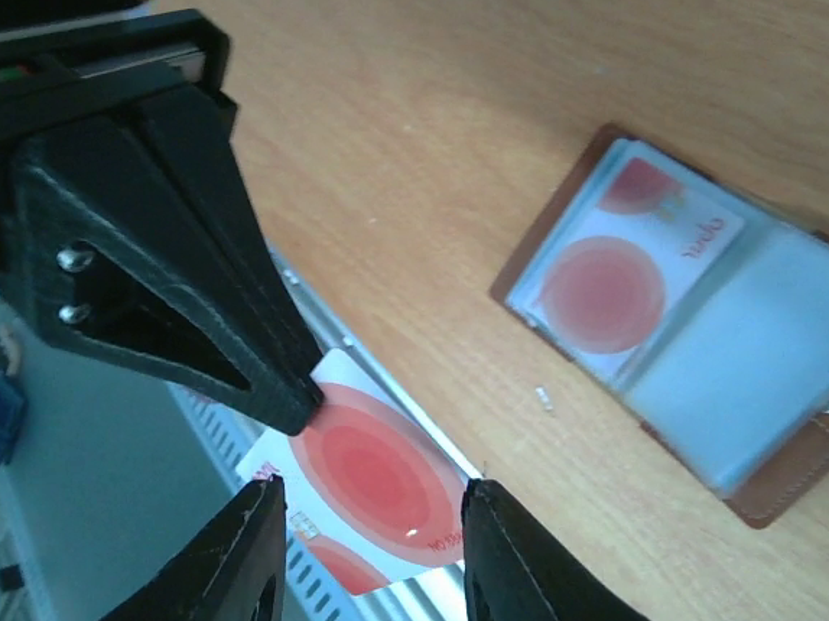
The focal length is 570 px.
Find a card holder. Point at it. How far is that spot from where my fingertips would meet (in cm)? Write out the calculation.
Where the fingertips would meet: at (373, 507), depth ≈ 9.5 cm
Card holder: at (735, 383), depth ≈ 20.9 cm
Ahead = object depth − fingertip depth = 20.9 − 9.5 = 11.4 cm
Right of the fingertips ≈ 13.6 cm
Down from the fingertips ≈ -0.5 cm
Total distance = √(ahead² + right² + down²) = √(11.4² + 13.6² + (-0.5)²) = 17.8 cm
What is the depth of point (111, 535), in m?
0.541
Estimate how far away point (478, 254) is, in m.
0.314
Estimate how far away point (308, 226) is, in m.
0.401
